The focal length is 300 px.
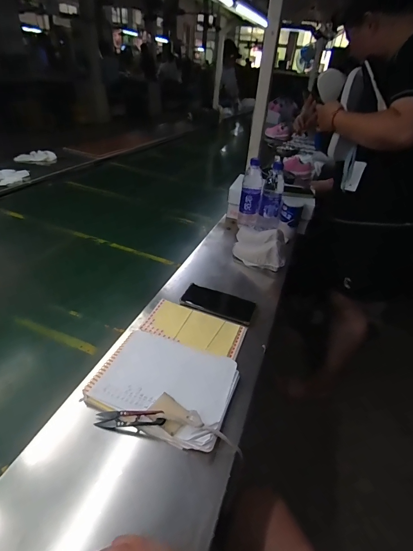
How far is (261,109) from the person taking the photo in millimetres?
1026

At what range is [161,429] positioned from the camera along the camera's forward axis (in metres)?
0.431

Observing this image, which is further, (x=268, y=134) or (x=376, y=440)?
(x=268, y=134)

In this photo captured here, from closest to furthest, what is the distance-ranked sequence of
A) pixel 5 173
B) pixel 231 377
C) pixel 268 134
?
1. pixel 231 377
2. pixel 5 173
3. pixel 268 134

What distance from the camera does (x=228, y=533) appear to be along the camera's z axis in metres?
0.496

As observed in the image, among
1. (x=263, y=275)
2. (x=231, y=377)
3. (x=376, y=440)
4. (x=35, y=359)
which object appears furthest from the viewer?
(x=376, y=440)

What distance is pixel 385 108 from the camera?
31.94 inches

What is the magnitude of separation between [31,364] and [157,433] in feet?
2.230

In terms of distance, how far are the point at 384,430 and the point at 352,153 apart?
1208mm

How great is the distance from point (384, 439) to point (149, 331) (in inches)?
53.06

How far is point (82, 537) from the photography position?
0.773m

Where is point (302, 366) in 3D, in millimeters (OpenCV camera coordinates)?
(492, 462, 1548)

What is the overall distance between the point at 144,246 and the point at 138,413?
2.608ft

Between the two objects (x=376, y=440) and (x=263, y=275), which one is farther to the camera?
(x=376, y=440)

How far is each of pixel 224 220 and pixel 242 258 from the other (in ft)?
0.891

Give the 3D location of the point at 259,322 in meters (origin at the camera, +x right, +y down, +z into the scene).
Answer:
(0.114, 0.100, 0.647)

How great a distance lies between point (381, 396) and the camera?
1399 millimetres

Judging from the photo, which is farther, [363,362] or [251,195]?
[363,362]

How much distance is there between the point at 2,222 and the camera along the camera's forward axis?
3.128ft

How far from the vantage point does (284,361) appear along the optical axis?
5.122 ft

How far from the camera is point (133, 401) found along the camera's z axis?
1.531 ft

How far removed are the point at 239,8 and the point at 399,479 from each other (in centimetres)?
259.8

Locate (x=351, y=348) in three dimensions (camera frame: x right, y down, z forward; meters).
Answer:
(0.719, 0.363, 1.501)
